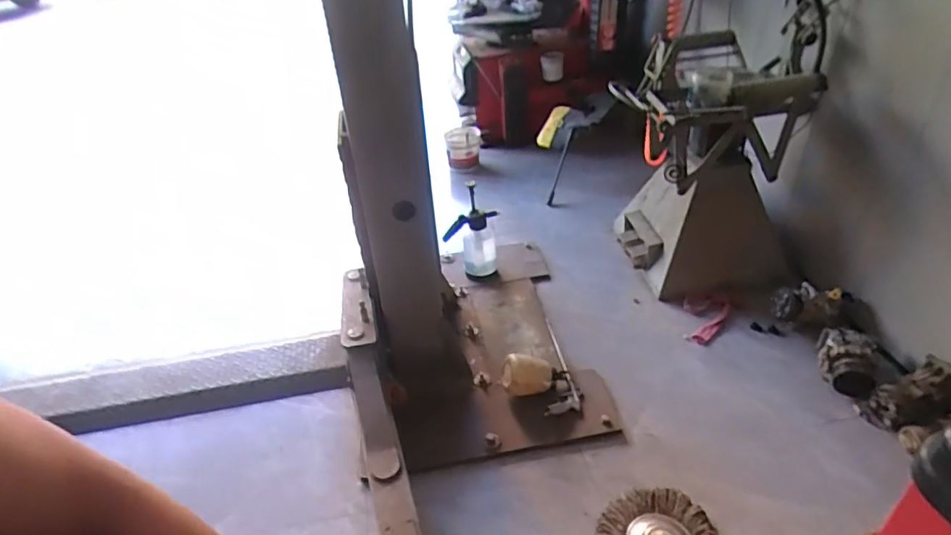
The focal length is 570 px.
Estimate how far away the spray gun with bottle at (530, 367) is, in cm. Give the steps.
Endpoints: (543, 320), (581, 406)
Real size ≈ 28.8 cm
Apparent size = √((581 − 543)² + (406 − 320)²) = 94 px
Distance from the camera = focal length × real size ÷ apparent size = 570 × 28.8 ÷ 94 = 174.6 cm
